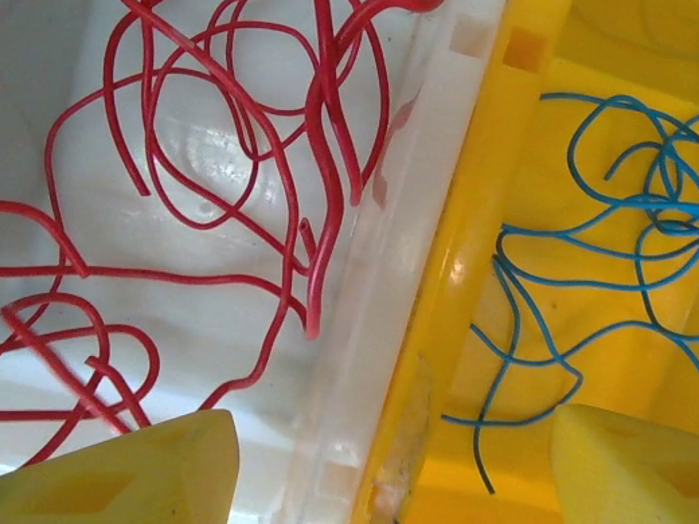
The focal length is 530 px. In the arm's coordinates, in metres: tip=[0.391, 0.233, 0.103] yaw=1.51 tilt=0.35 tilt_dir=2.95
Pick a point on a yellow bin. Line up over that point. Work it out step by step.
Yellow bin: pixel (597, 18)
Spot straight below the gripper: (391, 416)
Offset right in the picture ≈ 0.052 m
Offset up in the picture ≈ 0.083 m
Picture right, in the arm's axes = (cos(yaw), sin(yaw)) = (cos(1.51), sin(1.51)) = (0.061, 0.998)
Picture up, in the arm's axes = (-sin(yaw), cos(yaw)) = (-0.998, 0.061)
Move = offset right · picture right + offset up · picture up = 0.052 · (0.061, 0.998) + 0.083 · (-0.998, 0.061) = (-0.080, 0.057) m
Goal = tip + move = (0.391, 0.233) + (-0.080, 0.057) = (0.311, 0.290) m
Length of the move = √((-0.080)² + 0.057²) = 0.098 m
Lined up before the move (within 0.02 m)? 0.098 ≥ 0.02, so no
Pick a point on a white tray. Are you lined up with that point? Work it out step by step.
White tray: pixel (397, 315)
Spot straight below the gripper: (391, 416)
Offset right in the picture ≈ 0.001 m
Offset up in the picture ≈ 0.019 m
Picture right, in the arm's axes = (cos(yaw), sin(yaw)) = (cos(1.51), sin(1.51)) = (0.061, 0.998)
Picture up, in the arm's axes = (-sin(yaw), cos(yaw)) = (-0.998, 0.061)
Move = offset right · picture right + offset up · picture up = 0.001 · (0.061, 0.998) + 0.019 · (-0.998, 0.061) = (-0.019, 0.002) m
Goal = tip + move = (0.391, 0.233) + (-0.019, 0.002) = (0.372, 0.235) m
Length of the move = √((-0.019)² + 0.002²) = 0.019 m
Lined up (within 0.02 m)? 0.019 < 0.02, so yes
